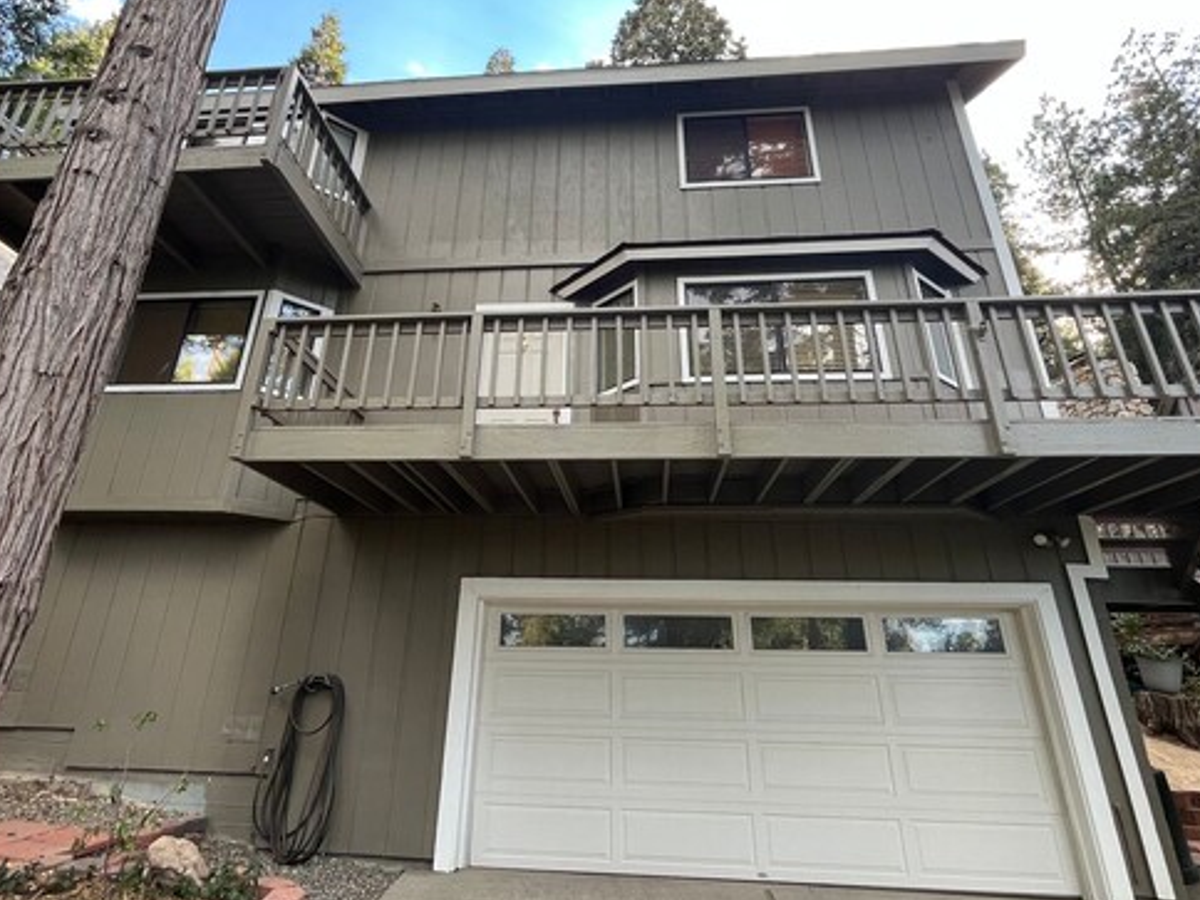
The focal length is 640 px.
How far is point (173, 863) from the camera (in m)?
3.039
